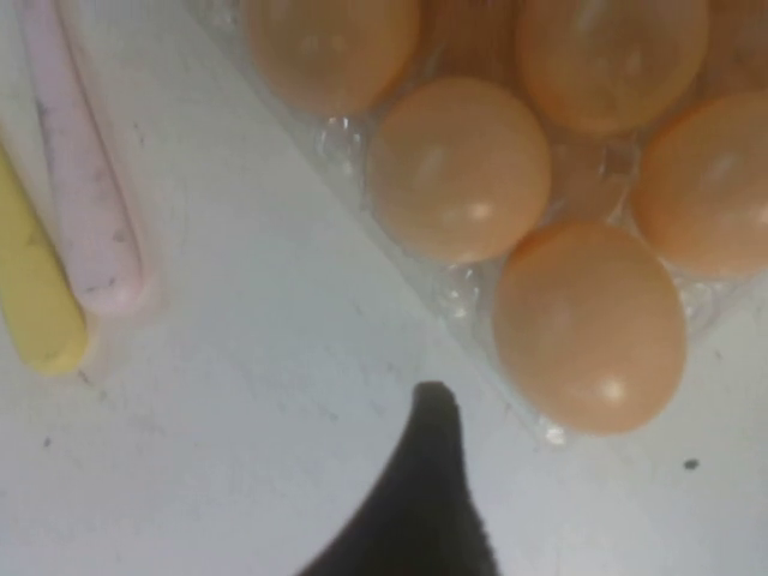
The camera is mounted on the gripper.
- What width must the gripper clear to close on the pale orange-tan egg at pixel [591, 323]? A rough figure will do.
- 4 cm
